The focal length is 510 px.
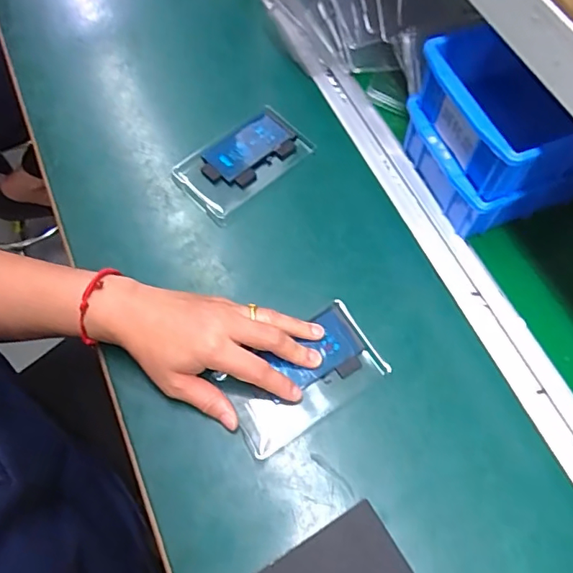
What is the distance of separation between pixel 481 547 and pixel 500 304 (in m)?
0.20

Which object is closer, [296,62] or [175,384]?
[175,384]

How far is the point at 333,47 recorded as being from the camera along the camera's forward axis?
1.832ft

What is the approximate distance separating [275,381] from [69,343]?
0.29m

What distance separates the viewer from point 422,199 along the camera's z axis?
0.50 metres

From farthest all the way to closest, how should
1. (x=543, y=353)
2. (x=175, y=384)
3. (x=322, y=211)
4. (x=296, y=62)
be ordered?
1. (x=296, y=62)
2. (x=322, y=211)
3. (x=543, y=353)
4. (x=175, y=384)

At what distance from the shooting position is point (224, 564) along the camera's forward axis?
1.195 feet

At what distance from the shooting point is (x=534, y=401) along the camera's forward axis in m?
0.42

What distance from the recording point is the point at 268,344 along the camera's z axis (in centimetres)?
38.7

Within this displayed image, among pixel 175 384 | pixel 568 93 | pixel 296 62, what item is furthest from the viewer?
pixel 296 62

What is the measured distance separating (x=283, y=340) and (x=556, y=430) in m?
0.23

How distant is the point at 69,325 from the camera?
0.39 m

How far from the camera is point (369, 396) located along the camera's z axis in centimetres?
41.2

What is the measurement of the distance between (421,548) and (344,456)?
8.3 centimetres

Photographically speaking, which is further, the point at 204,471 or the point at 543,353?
the point at 543,353

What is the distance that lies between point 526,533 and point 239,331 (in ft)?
0.85

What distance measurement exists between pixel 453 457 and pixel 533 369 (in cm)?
10.5

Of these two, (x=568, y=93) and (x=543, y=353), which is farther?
(x=543, y=353)

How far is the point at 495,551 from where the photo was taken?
0.37 meters

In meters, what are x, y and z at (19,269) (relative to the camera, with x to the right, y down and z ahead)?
(-0.214, -0.014, 0.407)

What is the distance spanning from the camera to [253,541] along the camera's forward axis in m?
0.37

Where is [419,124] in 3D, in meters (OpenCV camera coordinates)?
(0.119, -0.145, 0.455)

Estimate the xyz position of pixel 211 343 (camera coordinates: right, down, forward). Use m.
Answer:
(-0.055, 0.042, 0.375)
